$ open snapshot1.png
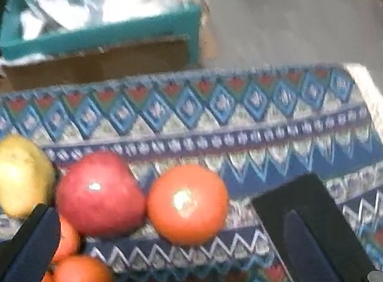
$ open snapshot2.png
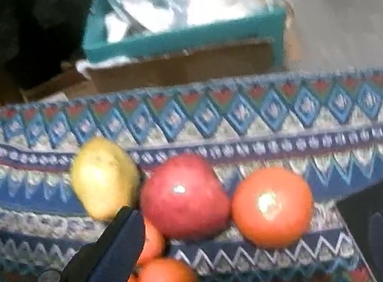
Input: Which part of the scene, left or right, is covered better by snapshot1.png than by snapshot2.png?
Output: Right
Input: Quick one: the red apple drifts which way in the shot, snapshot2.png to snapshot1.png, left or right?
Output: Left
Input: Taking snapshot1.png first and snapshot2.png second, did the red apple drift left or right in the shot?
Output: Right
